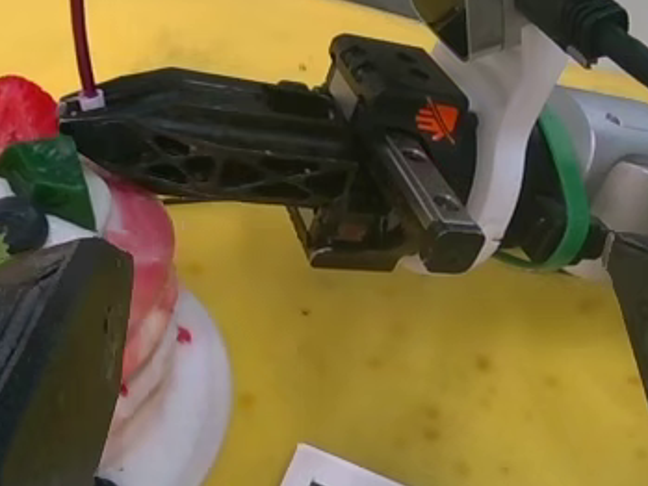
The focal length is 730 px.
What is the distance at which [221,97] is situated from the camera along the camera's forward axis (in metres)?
0.189

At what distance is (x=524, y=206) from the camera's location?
210mm

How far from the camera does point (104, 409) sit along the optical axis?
8.7 centimetres

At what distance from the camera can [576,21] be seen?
0.142 meters

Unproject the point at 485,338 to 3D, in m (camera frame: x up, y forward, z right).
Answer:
(-0.034, 0.269, 0.058)

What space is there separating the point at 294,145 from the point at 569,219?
0.265 ft

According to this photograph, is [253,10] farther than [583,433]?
Yes

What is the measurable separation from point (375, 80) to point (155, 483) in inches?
4.76

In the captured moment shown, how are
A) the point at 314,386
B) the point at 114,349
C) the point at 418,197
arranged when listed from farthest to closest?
1. the point at 314,386
2. the point at 418,197
3. the point at 114,349

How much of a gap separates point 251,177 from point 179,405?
7.1cm

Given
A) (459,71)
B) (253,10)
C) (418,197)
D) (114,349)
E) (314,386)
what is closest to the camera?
(114,349)

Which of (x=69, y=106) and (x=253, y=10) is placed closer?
(x=69, y=106)

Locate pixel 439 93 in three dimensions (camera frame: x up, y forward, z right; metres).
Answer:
(0.039, 0.189, 0.030)

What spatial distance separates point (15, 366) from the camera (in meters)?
0.062

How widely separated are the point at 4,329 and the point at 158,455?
143 mm

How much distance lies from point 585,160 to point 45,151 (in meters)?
0.153

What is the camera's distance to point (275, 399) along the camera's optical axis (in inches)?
9.28

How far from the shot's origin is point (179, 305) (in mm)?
234

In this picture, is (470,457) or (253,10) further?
(253,10)

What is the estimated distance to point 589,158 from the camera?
218 millimetres

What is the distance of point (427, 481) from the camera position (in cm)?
22.5

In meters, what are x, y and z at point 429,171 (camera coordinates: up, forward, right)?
(0.017, 0.176, 0.025)

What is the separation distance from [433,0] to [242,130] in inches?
2.26
